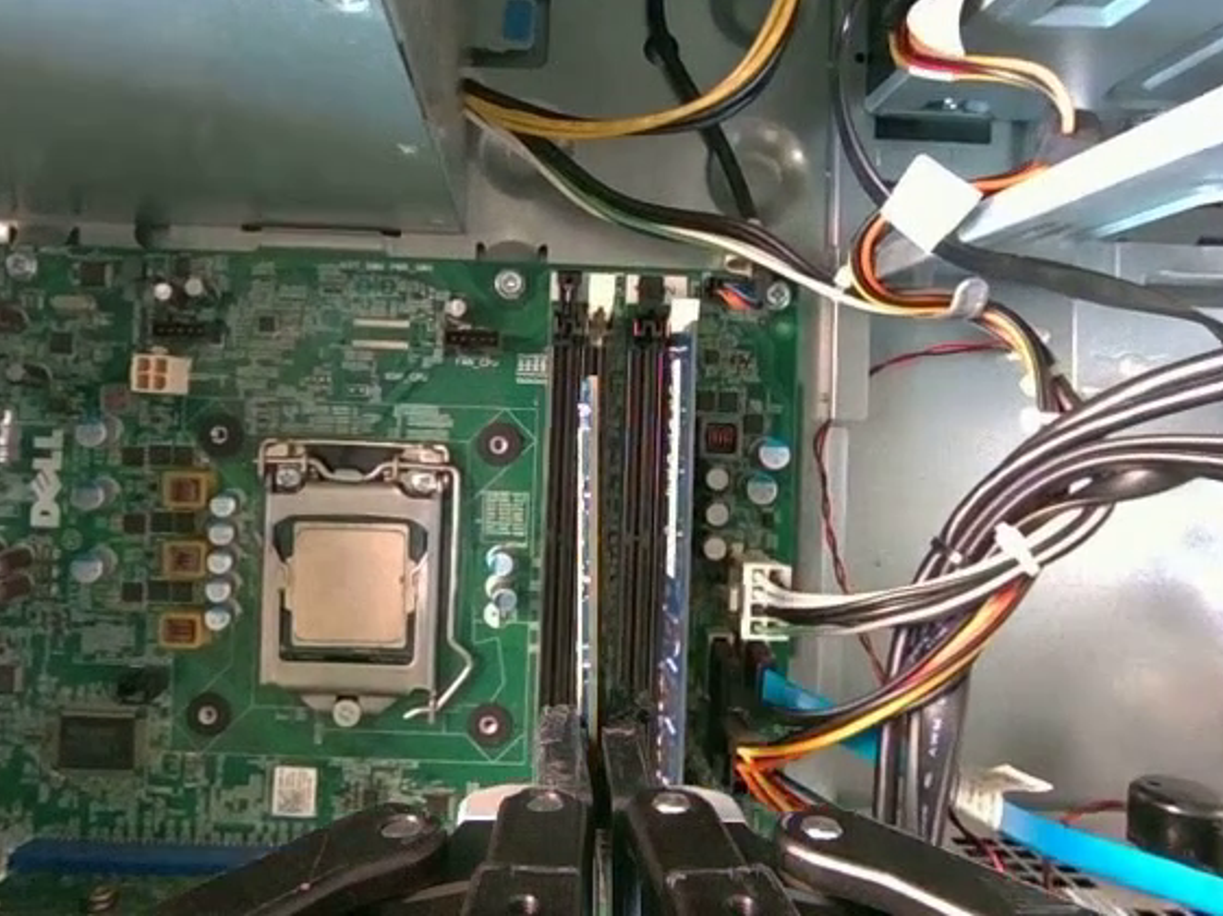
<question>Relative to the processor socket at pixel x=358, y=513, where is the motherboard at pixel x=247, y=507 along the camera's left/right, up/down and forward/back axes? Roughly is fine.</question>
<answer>3 cm left / 0 cm up / 0 cm forward</answer>
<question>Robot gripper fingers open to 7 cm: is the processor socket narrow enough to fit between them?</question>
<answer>yes</answer>
